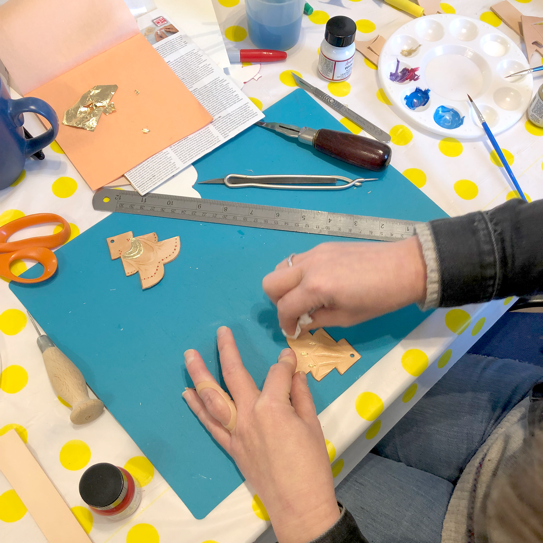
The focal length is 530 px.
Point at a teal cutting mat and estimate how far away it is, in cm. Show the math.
Location: (208, 301)
Opposite edges: (104, 399), (391, 168)
Size in the image = √((391 − 104)² + (399 − 168)²) = 368 px
Real size ≈ 33.5 cm
Distance from the camera = focal length × real size / size in the image = 530 × 33.5 / 368 = 48.2 cm
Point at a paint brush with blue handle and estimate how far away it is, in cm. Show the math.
Location: (498, 150)
Opposite edges: (468, 94), (525, 201)
Size in the image = √((525 − 468)² + (201 − 94)²) = 121 px
Real size ≈ 12.1 cm
Distance from the camera = focal length × real size / size in the image = 530 × 12.1 / 121 = 53.0 cm
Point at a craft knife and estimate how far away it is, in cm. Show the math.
Location: (338, 144)
Opposite edges: (254, 122), (389, 160)
Size in the image = √((389 − 254)² + (160 − 122)²) = 140 px
Real size ≈ 13.7 cm
Distance from the camera = focal length × real size / size in the image = 530 × 13.7 / 140 = 51.9 cm
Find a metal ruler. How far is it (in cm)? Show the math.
Location: (252, 215)
Opposite edges: (92, 199), (412, 232)
Size in the image = √((412 − 92)² + (232 − 199)²) = 322 px
Real size ≈ 31.2 cm
Distance from the camera = focal length × real size / size in the image = 530 × 31.2 / 322 = 51.4 cm
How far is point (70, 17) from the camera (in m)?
0.530
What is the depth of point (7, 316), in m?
0.476
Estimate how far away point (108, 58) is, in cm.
55.8
